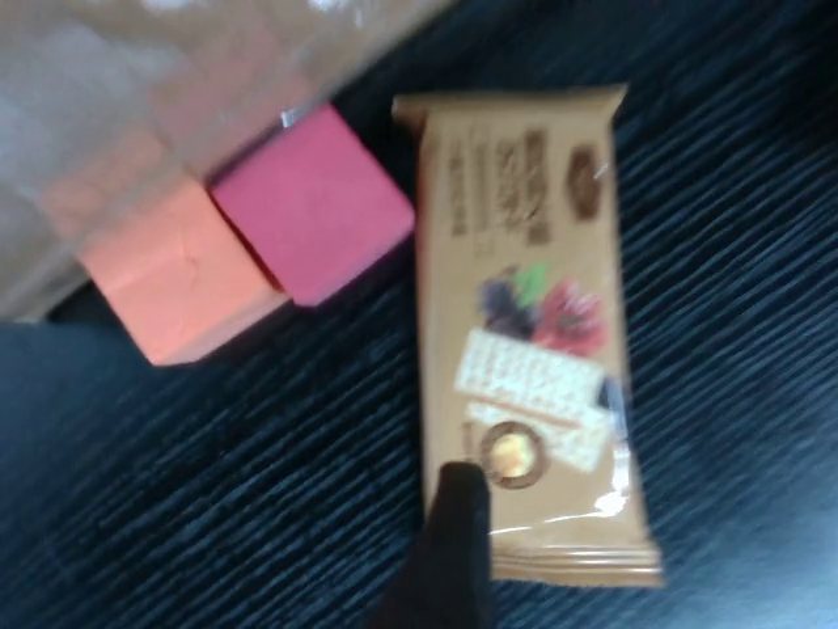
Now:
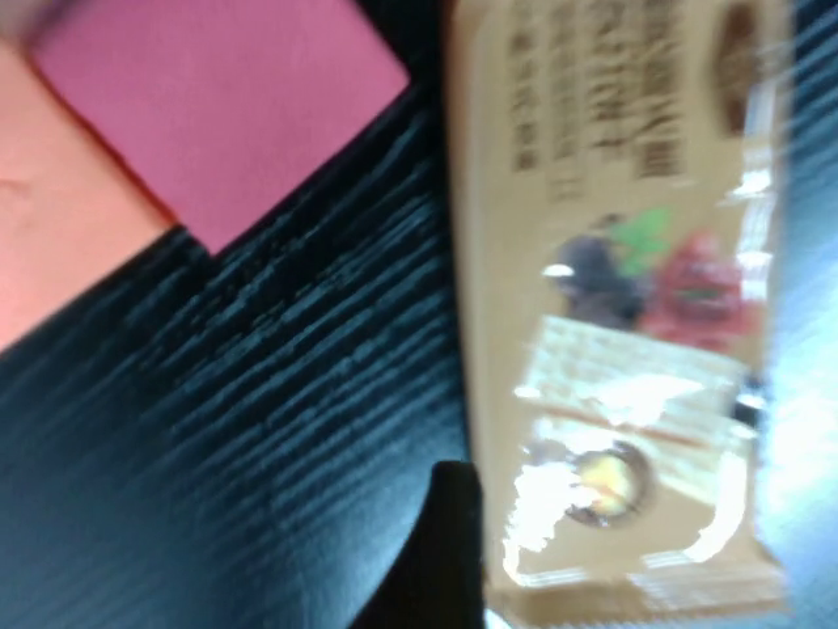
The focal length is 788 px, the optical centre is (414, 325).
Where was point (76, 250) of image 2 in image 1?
[213, 311]
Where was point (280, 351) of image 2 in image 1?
[326, 409]
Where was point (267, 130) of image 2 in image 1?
[333, 244]
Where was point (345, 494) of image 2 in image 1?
on the gripper
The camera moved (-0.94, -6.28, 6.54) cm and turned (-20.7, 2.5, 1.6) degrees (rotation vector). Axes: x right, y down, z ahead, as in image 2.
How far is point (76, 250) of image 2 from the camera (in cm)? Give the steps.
Match in image 1: (213, 311)
Lens distortion: small
Without the rotation = (213, 311) rotated by (20.7, -2.5, -1.6) degrees = (154, 16)
Parallax in y = 16 − 250 = -234 px
Pixels from centre = 16 − 325 = -309 px
Depth = (focal length × move down − pixels from centre × move ahead) ÷ parallax = (788 × (-6.28) − (-309) × 6.54) ÷ (-234) = (-4948.64 − (-2020.86)) ÷ (-234) = -2927.78 ÷ (-234) = 12.5 cm
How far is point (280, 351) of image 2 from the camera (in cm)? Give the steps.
Match in image 1: (326, 409)
Lens distortion: small
Without the rotation = (326, 409) rotated by (20.7, -2.5, -1.6) degrees = (286, 122)
Parallax in y = 122 − 351 = -229 px
Pixels from centre = 122 − 325 = -203 px
Depth = (focal length × move down − pixels from centre × move ahead) ÷ parallax = (788 × (-6.28) − (-203) × 6.54) ÷ (-229) = (-4948.64 − (-1327.62)) ÷ (-229) = -3621.02 ÷ (-229) = 15.8 cm
